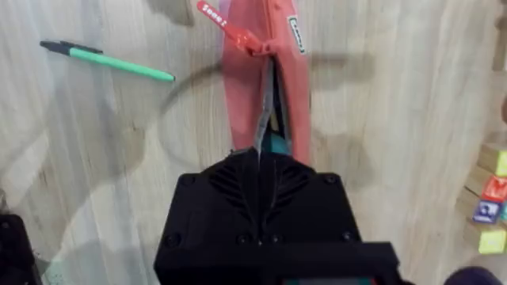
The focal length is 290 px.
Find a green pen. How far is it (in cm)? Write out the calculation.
Location: (87, 54)
Opposite edges: (41, 41), (173, 76)
Apparent span = sqrt((173 - 41)**2 + (76 - 41)**2) = 137 px
True span ~ 14.7 cm
Depth = focal length * true span / apparent span = 290 * 14.7 / 137 = 31.1 cm
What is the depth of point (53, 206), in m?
0.383
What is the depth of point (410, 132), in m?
0.346
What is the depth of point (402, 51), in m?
0.320
